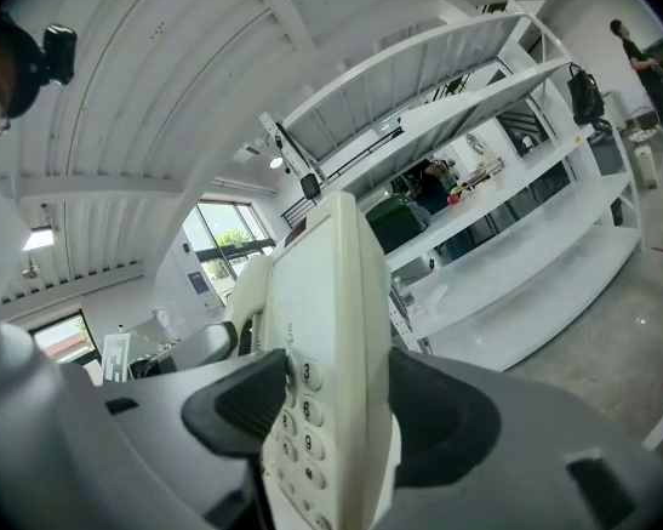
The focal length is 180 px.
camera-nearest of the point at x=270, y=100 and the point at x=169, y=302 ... the point at x=270, y=100
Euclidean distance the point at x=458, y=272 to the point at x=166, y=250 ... 3.61 metres
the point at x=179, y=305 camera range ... 2.75 metres
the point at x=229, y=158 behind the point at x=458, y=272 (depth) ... 0.60 metres
